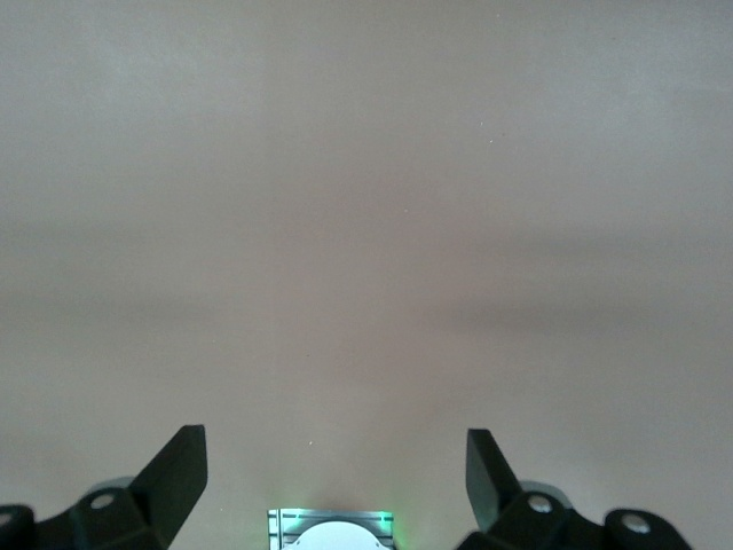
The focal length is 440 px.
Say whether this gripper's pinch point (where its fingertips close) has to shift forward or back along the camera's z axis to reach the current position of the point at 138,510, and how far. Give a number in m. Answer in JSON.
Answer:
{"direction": "back", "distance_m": 0.055}

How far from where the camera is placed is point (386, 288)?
1.867 feet

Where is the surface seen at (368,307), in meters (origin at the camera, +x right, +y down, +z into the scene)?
(-0.002, 0.040, 0.577)

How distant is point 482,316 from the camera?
0.581 meters

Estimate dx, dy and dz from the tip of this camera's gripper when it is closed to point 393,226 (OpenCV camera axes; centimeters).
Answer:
(4.0, -12.2, 38.1)

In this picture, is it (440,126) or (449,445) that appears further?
(449,445)

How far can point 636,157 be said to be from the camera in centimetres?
52.0

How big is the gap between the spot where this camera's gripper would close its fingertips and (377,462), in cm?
53.1

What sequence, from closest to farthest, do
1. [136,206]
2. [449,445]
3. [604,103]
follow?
[604,103]
[136,206]
[449,445]

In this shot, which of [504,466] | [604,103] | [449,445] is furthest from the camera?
[449,445]

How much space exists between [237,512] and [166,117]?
57.4 centimetres

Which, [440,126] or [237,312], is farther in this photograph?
[237,312]

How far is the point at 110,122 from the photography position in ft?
1.663

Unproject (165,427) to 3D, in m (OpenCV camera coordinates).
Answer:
(-0.293, 0.217, 0.632)

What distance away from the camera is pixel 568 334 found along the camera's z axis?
58.9cm

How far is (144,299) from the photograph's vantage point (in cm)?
57.3

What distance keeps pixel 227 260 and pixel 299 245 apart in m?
0.094

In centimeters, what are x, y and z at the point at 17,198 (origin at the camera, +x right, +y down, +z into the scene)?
(-42.7, -9.5, 53.3)

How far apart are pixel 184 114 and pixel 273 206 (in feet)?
0.468

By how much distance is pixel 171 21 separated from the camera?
1.561ft

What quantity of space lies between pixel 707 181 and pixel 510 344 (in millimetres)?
306

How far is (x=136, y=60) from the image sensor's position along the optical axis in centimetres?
48.8

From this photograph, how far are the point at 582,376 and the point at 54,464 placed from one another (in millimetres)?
774

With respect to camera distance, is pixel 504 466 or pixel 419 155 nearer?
pixel 504 466

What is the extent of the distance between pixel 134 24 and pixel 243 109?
142 millimetres

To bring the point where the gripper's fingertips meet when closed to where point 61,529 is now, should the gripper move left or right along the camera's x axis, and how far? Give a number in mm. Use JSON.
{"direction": "left", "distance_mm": 60}

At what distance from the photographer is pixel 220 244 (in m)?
0.551
